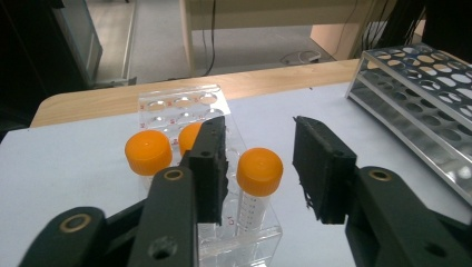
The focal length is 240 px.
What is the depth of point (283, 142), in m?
0.288
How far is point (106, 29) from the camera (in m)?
2.214
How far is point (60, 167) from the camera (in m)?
0.250
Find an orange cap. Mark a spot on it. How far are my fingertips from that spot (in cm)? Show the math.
Where the fingertips would meet: at (257, 137), depth: about 11.2 cm
Orange cap: at (259, 171), depth: about 10.6 cm
Forward = object depth - fingertip depth = 10.6 - 11.2 = -0.6 cm
Right of the fingertips: about 0.1 cm
Down from the fingertips: about 1.5 cm
Straight-line distance = sqrt(forward^2 + right^2 + down^2) = sqrt((-0.6)^2 + 0.1^2 + 1.5^2) = 1.6 cm
